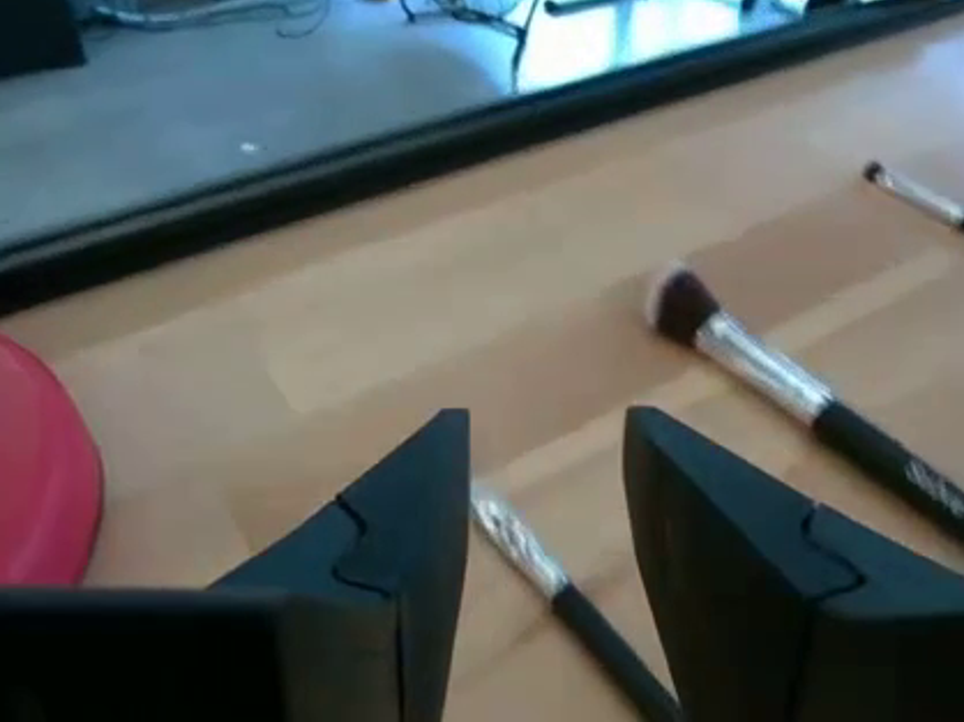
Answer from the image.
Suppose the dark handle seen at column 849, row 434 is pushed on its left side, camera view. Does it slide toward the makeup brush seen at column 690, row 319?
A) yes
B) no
B)

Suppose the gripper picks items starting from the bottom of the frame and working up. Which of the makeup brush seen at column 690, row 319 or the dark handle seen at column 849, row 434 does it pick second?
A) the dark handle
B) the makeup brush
B)

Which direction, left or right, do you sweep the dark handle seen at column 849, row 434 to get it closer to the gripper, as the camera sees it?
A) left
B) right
A)

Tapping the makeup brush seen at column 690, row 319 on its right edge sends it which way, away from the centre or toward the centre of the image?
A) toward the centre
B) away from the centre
A)

